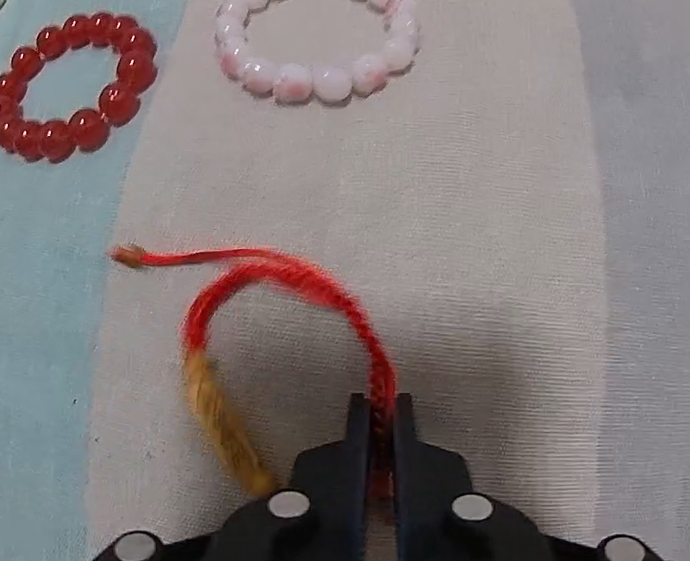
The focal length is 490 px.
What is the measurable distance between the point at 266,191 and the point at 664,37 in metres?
0.180

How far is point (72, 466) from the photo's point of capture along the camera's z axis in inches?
4.85

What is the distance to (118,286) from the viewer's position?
13.6 centimetres

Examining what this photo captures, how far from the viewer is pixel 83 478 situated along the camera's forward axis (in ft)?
0.401

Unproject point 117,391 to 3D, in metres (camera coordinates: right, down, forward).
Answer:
(-0.066, 0.031, 0.128)

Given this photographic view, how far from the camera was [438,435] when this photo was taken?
0.122 m

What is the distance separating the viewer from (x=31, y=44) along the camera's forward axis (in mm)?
168

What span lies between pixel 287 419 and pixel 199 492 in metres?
0.032

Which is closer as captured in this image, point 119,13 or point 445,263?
point 445,263

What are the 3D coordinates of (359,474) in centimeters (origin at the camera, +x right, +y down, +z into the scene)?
(0.2, 3.7, 8.9)

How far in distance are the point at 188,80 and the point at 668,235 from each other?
0.170 m

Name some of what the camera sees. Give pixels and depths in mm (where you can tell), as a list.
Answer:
- gold tube charm [221, 417]: 122 mm
- red cord bracelet [285, 281]

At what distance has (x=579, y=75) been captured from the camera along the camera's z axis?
15.2 centimetres

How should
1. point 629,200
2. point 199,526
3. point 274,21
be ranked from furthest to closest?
point 274,21
point 629,200
point 199,526

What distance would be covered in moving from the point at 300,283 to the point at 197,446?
0.053 metres

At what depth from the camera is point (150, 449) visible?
124mm

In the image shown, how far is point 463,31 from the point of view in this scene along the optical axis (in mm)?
157
